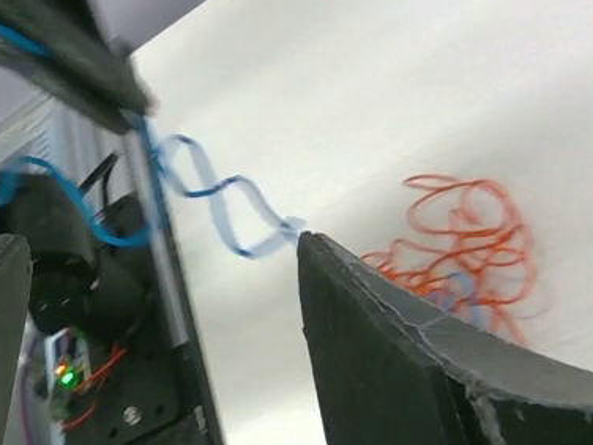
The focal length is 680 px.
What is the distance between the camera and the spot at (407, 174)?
Roughly 461 millimeters

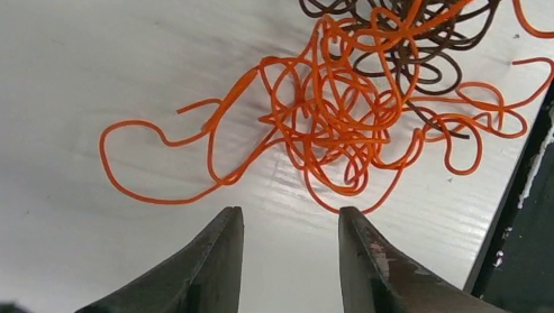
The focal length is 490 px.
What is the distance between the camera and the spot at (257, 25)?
Roughly 205 millimeters

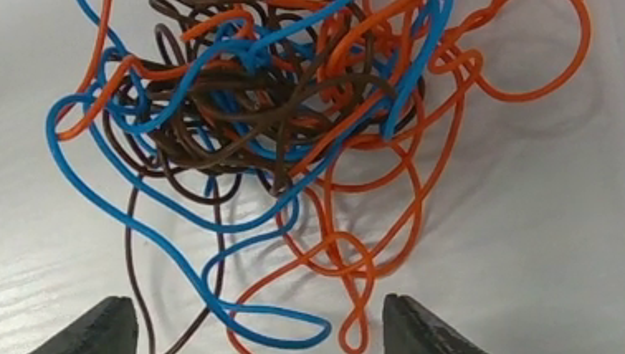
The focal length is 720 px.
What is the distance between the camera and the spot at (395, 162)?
Roughly 195 millimeters

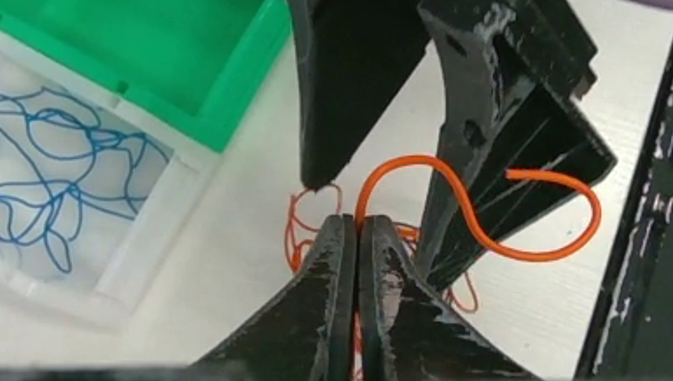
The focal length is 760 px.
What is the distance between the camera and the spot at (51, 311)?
Roughly 500 millimeters

